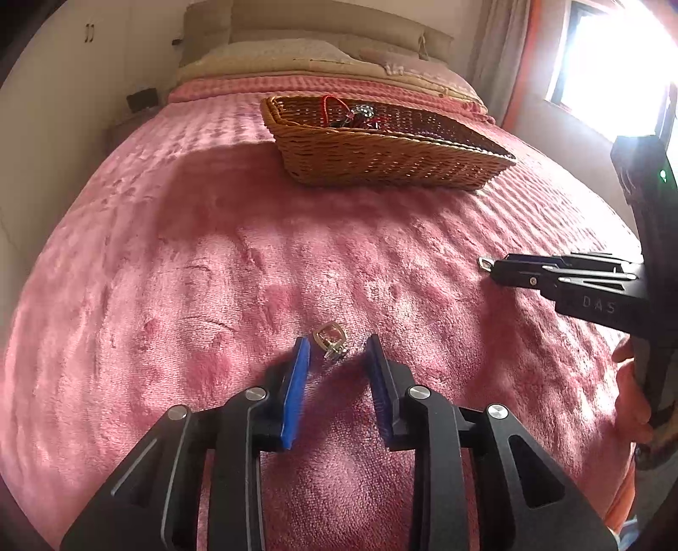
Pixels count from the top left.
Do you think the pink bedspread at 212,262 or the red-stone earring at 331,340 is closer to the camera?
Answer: red-stone earring
